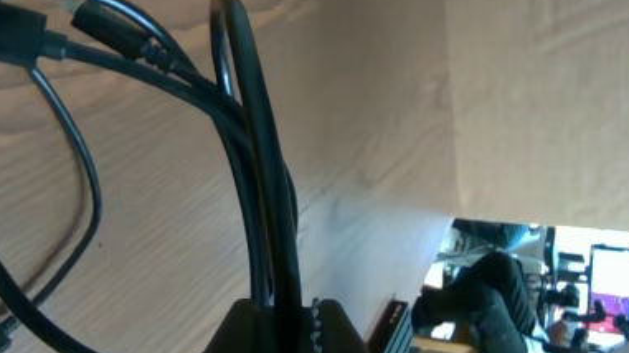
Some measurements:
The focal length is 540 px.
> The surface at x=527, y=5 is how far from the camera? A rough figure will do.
32 inches
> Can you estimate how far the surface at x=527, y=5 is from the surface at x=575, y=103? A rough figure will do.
7 inches
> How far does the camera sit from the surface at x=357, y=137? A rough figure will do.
23 inches
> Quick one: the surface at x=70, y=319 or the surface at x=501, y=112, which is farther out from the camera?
the surface at x=501, y=112
